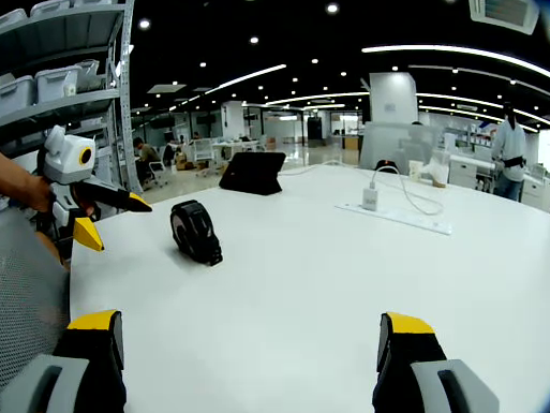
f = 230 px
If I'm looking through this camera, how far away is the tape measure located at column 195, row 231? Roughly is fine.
314 mm
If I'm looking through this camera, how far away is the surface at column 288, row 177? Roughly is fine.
902 mm
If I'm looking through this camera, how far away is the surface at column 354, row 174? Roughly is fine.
948 mm
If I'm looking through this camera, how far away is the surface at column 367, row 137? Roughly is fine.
1218 mm
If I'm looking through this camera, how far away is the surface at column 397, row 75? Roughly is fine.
4308 mm
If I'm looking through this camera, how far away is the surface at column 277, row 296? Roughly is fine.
257 mm
